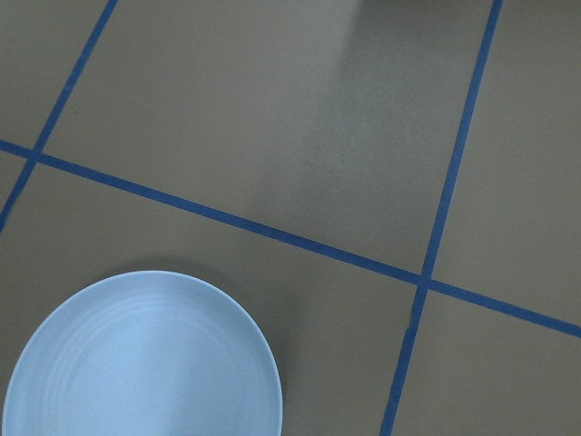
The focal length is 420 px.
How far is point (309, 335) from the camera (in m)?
0.386
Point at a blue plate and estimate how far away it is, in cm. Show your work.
Location: (137, 363)
Opposite edges: (22, 353), (270, 353)
Span in the image = 270 - 22 = 248 px
Physical span ≈ 20.8 cm
Depth = focal length × physical span / span in the image = 420 × 20.8 / 248 = 35.2 cm
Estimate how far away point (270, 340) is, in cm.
38.6
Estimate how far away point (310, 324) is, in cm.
38.8
